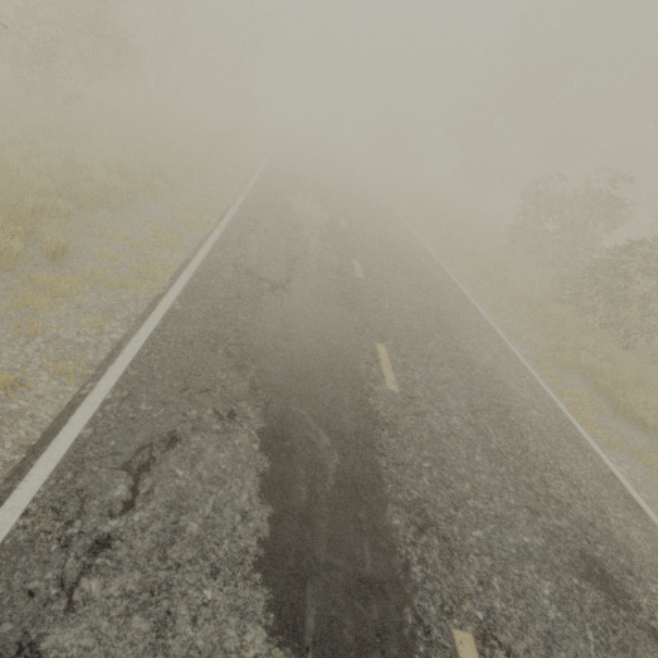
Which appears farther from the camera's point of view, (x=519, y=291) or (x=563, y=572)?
(x=519, y=291)

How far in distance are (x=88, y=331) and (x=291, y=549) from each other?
13.1 feet

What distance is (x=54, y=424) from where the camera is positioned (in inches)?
176

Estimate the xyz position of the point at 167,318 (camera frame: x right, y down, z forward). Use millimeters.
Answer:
(-2400, -164, 6871)

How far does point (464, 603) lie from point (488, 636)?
10.7 inches

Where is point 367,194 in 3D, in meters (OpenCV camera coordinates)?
(2.04, -7.46, 26.33)

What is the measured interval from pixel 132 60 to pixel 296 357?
2078 centimetres

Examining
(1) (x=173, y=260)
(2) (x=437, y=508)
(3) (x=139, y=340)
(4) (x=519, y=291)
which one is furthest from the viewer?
(4) (x=519, y=291)

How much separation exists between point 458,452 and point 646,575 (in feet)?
7.27

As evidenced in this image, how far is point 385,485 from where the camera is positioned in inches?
205

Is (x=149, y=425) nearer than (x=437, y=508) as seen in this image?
Yes

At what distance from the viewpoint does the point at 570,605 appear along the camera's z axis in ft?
15.5

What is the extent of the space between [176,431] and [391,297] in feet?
23.5

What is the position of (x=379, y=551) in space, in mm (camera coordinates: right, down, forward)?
(430, 1970, 4401)

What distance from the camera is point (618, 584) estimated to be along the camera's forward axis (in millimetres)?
5301

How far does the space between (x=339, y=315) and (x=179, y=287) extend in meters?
2.97

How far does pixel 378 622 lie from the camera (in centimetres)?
378

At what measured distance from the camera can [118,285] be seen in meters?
7.54

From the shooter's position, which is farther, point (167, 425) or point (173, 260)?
point (173, 260)

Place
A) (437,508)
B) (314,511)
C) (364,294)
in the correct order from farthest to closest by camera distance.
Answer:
(364,294) → (437,508) → (314,511)

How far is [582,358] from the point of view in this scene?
1195cm

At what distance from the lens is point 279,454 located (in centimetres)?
505

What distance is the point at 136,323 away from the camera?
21.7 ft
